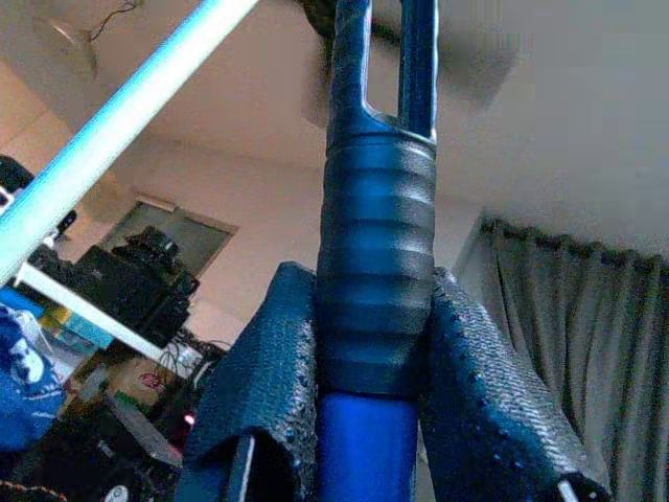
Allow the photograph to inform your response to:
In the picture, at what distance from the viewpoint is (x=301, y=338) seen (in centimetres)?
7.1

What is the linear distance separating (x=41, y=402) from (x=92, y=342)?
19.7cm

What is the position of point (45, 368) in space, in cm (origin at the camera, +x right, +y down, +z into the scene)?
(-61.6, 26.7, 89.8)

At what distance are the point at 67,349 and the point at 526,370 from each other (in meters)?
1.202

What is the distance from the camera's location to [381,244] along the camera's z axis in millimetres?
78

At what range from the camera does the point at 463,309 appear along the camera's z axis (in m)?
0.076

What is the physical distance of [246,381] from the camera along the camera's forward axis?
58 millimetres

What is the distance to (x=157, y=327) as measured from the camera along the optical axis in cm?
126.7

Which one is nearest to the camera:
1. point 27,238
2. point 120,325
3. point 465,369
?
point 465,369

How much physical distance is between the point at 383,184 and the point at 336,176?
1.0 centimetres

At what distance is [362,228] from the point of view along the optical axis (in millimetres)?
77

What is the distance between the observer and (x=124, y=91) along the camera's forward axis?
0.239 metres

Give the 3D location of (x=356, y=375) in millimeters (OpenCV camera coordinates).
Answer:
(4, 23, 73)

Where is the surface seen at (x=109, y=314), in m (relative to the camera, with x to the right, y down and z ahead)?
(-0.643, 0.202, 1.204)

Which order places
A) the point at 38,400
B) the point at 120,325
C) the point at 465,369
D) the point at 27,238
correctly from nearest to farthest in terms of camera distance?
1. the point at 465,369
2. the point at 27,238
3. the point at 38,400
4. the point at 120,325

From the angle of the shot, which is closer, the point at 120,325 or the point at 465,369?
the point at 465,369

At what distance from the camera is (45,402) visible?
0.880m

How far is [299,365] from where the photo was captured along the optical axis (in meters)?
0.063

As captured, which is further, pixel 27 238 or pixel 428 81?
pixel 27 238

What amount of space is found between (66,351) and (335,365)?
3.863 ft

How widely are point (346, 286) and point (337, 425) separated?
0.079ft

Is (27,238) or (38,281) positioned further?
(38,281)

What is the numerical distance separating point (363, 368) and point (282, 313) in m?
0.017
